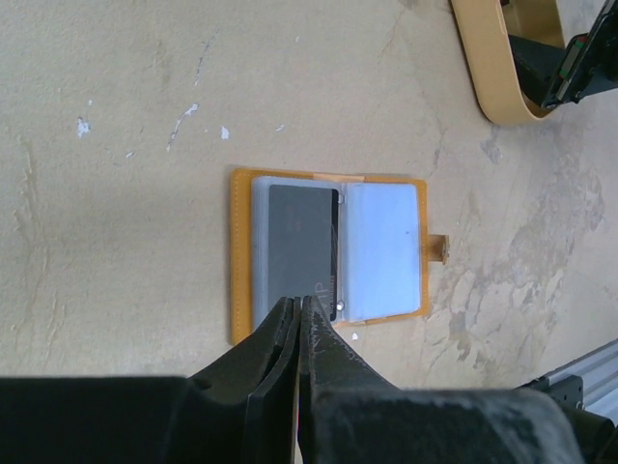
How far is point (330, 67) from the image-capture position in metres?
0.278

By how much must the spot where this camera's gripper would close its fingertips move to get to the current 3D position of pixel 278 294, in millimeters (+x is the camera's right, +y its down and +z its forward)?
(-15, 10, 95)

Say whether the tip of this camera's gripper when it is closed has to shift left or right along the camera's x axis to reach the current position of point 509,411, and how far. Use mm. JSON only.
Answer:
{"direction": "right", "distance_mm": 18}

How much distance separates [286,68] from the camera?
0.258m

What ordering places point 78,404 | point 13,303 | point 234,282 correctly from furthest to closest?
point 234,282
point 13,303
point 78,404

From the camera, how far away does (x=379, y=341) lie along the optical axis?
310mm

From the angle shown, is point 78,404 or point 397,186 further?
point 397,186

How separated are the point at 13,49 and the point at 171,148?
0.246 ft

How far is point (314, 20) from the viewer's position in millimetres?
269

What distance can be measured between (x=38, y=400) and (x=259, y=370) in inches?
2.03

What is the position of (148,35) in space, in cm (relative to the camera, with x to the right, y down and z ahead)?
(-8.1, -9.9, 21.1)

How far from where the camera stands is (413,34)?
32.3 cm

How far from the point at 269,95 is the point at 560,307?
1.423 ft

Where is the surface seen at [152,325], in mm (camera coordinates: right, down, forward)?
(-81, 48, 216)

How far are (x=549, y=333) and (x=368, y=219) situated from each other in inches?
12.92

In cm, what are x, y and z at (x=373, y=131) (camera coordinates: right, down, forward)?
(4.7, -7.2, 30.1)

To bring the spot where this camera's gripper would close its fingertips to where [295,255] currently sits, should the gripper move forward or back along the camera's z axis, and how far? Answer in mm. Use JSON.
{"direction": "forward", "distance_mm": 101}

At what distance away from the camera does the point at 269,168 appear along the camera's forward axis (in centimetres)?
25.2

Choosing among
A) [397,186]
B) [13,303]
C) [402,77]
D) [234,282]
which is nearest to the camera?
[13,303]

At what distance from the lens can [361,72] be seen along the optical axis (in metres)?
0.293

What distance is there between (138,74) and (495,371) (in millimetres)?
400

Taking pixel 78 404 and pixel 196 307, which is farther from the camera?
pixel 196 307

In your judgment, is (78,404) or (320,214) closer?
(78,404)

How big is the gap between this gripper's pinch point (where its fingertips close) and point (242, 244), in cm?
9.9

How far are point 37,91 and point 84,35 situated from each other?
0.113 ft

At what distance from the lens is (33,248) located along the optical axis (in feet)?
0.610

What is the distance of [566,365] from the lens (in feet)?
1.631
